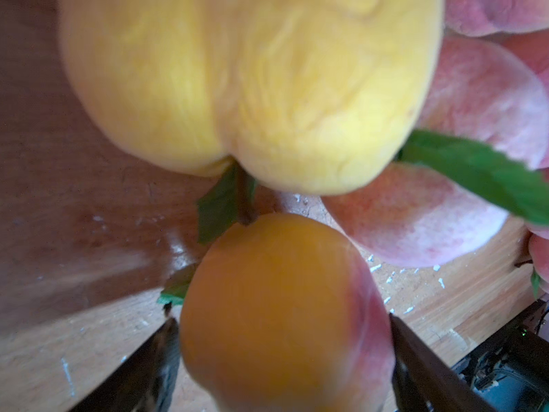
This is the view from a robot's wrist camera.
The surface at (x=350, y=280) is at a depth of 7 cm.
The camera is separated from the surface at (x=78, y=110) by 8 cm.
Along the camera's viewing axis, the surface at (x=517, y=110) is 6 cm out.
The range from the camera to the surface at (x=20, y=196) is 8 cm.
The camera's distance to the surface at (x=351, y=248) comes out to 8 cm.
